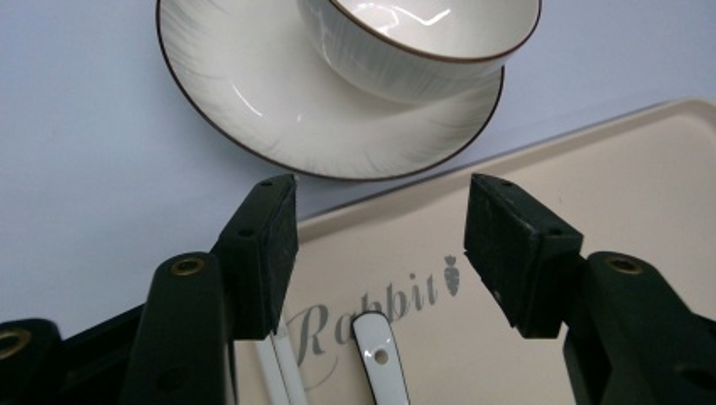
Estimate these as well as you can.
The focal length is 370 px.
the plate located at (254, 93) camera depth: 193 millimetres
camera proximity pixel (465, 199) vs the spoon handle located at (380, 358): the spoon handle located at (380, 358)
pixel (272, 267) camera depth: 80 millimetres
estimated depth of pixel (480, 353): 177 millimetres
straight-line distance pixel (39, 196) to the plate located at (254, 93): 107 millimetres
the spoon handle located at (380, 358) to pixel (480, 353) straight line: 52 millimetres
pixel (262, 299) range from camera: 77 millimetres
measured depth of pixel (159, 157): 177 millimetres
